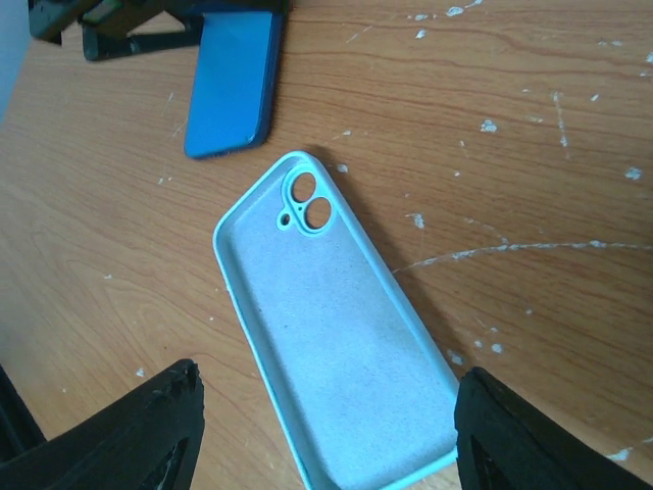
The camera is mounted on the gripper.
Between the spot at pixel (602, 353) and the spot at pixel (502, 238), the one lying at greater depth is the spot at pixel (502, 238).
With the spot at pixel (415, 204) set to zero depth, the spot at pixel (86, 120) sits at 188 mm.
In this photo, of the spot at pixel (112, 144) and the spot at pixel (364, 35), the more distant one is the spot at pixel (112, 144).
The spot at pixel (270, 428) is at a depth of 190 mm.
